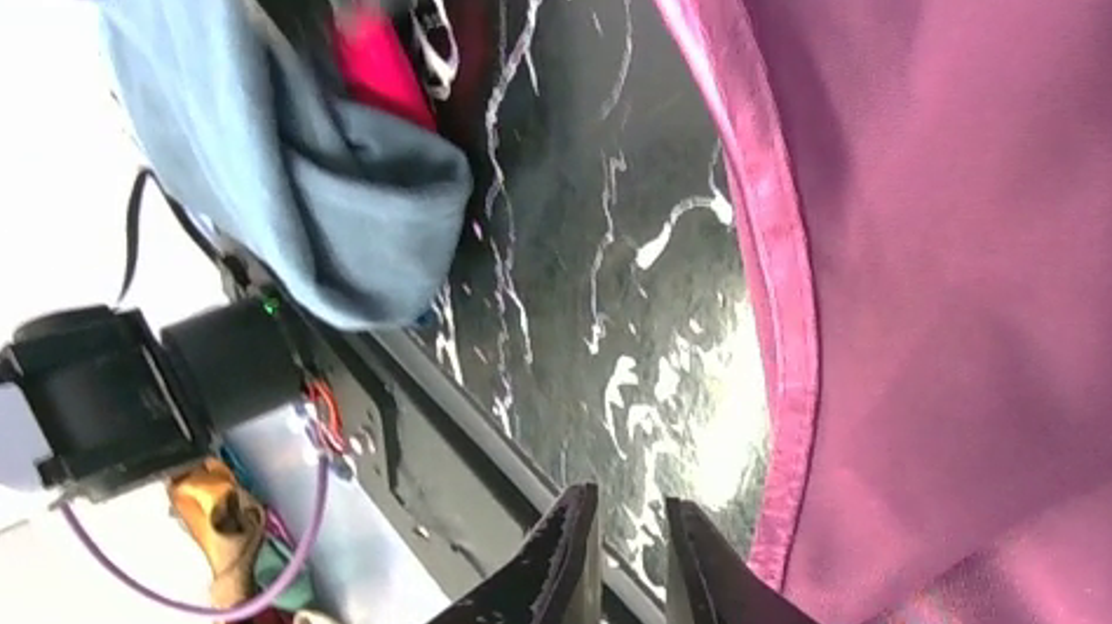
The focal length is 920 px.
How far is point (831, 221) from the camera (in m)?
0.155
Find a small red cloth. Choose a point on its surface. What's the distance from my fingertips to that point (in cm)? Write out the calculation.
Where the fingertips would meet: pixel (622, 512), depth ≈ 14.9 cm
Small red cloth: pixel (376, 66), depth ≈ 27.5 cm
Forward = object depth - fingertip depth = 27.5 - 14.9 = 12.6 cm
Right of the fingertips ≈ -7.5 cm
Down from the fingertips ≈ -11.7 cm
Straight-line distance = √(forward² + right² + down²) = √(12.6² + (-7.5)² + (-11.7)²) = 18.8 cm
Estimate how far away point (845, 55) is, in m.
0.138
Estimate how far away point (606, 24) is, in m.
0.214
